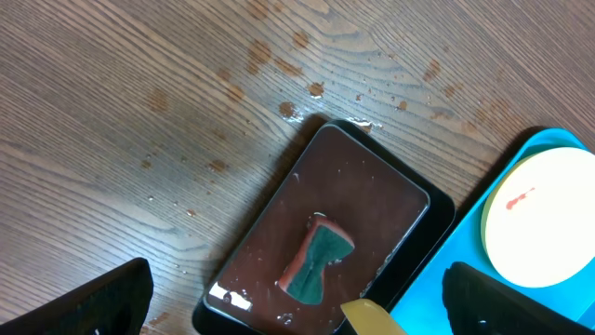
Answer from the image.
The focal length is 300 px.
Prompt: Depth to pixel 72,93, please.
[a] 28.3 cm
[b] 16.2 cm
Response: [a]

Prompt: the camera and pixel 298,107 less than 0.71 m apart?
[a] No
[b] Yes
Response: [b]

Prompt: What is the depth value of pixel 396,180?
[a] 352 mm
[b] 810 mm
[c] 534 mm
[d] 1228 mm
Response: [a]

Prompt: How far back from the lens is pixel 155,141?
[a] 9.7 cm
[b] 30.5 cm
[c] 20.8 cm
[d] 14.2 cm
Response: [b]

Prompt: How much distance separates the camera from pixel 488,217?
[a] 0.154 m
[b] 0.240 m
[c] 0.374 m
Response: [c]

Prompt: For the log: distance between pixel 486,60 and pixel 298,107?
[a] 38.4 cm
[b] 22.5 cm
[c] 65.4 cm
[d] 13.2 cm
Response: [b]

